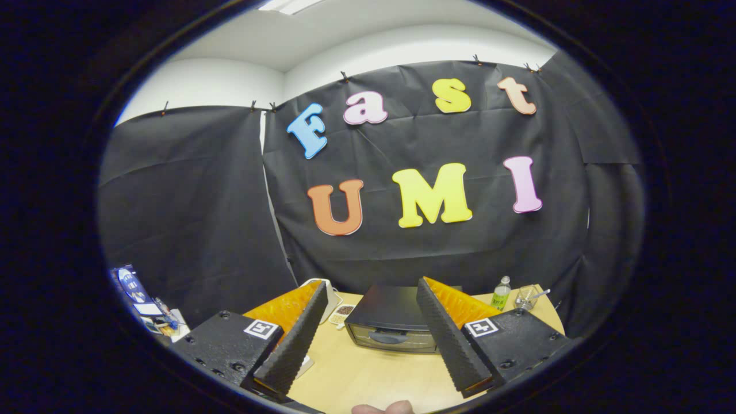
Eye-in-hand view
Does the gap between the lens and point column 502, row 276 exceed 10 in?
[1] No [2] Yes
[2] Yes
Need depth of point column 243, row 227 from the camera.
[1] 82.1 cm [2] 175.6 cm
[1] 82.1 cm
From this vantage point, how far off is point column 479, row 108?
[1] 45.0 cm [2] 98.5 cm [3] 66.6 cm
[3] 66.6 cm
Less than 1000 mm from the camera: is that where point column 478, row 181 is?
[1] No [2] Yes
[2] Yes
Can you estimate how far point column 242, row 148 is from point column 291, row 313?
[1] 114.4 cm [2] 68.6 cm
[1] 114.4 cm
